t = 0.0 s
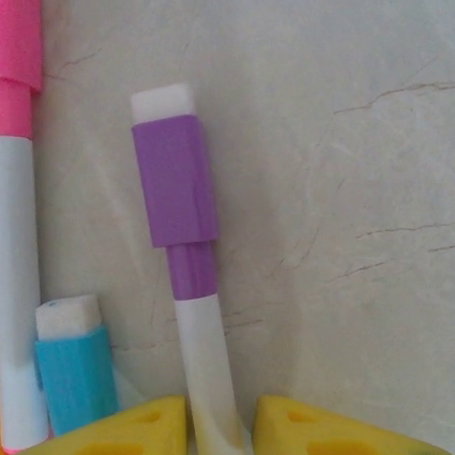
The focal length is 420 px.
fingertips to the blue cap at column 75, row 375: 33 mm
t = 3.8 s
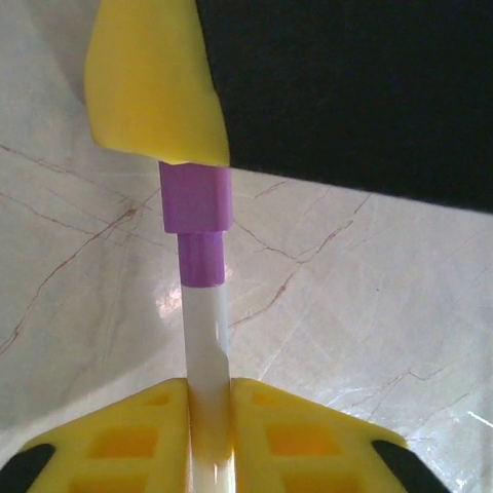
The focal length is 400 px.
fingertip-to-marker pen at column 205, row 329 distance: 21 mm
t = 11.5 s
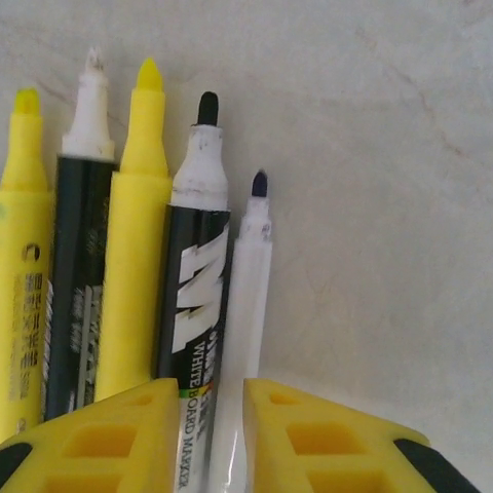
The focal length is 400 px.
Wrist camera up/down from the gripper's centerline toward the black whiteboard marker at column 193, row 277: up
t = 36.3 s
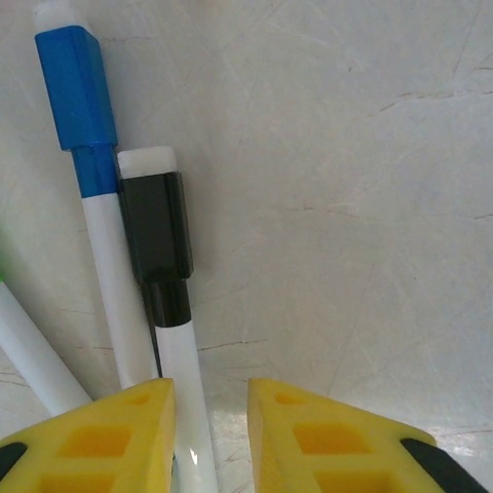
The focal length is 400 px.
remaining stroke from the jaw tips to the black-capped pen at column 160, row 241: 13 mm
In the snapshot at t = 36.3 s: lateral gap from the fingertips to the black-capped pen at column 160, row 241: 11 mm to the left
